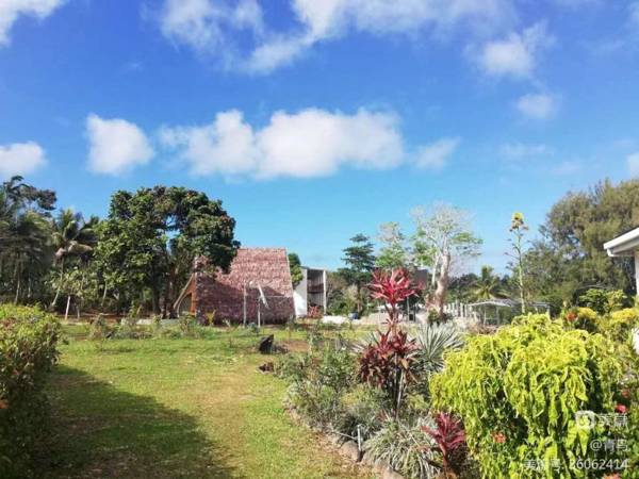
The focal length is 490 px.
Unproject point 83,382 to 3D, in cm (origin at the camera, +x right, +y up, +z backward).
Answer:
(-488, -296, -1023)

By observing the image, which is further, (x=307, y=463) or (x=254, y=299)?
(x=254, y=299)

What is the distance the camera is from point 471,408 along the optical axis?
11.4ft

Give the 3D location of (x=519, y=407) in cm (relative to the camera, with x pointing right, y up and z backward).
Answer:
(124, -104, -307)

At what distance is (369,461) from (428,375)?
1.33 meters

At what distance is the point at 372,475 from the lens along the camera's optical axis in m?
5.34

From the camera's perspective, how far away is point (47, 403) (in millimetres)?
5234

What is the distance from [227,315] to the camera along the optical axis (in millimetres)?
31422

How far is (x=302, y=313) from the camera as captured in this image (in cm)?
4903

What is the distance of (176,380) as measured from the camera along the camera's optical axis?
1073cm

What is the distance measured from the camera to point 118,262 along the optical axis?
27.4 meters

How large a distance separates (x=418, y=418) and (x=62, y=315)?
130 feet

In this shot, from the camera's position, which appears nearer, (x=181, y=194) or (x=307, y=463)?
(x=307, y=463)

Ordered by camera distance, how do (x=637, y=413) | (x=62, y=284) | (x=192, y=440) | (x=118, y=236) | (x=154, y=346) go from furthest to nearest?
1. (x=62, y=284)
2. (x=118, y=236)
3. (x=154, y=346)
4. (x=192, y=440)
5. (x=637, y=413)

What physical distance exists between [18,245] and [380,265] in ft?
102

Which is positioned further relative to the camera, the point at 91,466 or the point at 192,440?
the point at 192,440

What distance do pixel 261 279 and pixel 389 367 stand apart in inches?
1131

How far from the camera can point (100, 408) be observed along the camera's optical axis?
806 cm

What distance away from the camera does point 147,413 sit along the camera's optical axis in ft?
25.7

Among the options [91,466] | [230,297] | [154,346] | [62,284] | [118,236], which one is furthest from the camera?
[62,284]

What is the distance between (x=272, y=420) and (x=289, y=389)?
3.02 feet

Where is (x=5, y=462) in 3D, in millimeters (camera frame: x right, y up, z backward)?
(-2467, -1755, -3891)

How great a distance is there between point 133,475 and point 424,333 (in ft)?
12.9
